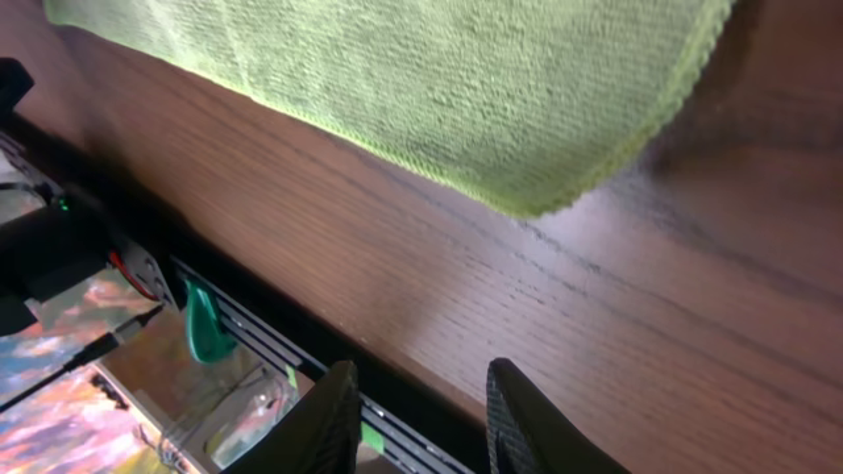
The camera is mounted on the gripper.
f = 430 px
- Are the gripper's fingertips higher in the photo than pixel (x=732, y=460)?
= yes
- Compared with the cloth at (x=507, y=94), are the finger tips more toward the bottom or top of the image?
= bottom
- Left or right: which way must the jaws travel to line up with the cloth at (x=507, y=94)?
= right
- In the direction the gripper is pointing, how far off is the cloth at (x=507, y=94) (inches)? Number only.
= 1.8
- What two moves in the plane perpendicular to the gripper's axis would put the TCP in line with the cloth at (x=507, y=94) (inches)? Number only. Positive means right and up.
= (0.9, 2.3)
